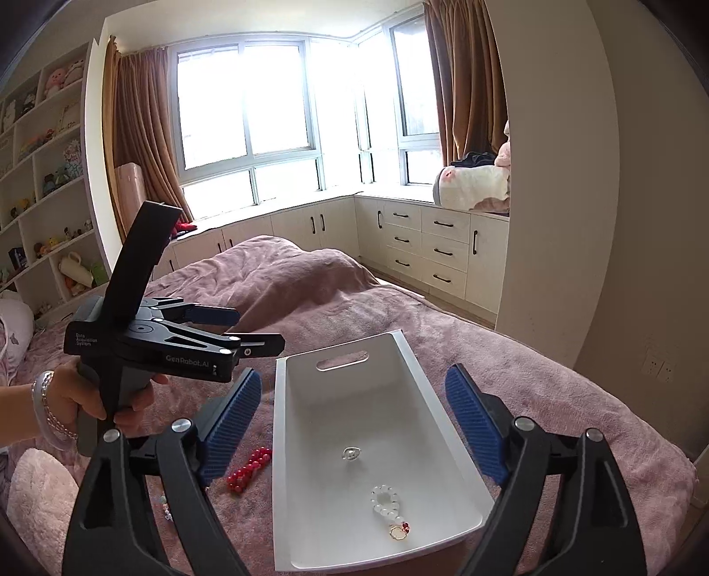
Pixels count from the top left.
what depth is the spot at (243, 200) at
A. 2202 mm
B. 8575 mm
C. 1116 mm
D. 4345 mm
A
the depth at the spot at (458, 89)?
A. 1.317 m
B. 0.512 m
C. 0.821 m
A
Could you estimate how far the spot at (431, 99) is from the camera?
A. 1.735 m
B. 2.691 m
A
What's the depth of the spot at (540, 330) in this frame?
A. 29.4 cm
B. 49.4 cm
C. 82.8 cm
C
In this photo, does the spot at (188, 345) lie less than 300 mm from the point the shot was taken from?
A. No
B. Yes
B
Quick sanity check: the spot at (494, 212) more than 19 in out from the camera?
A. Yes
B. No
A
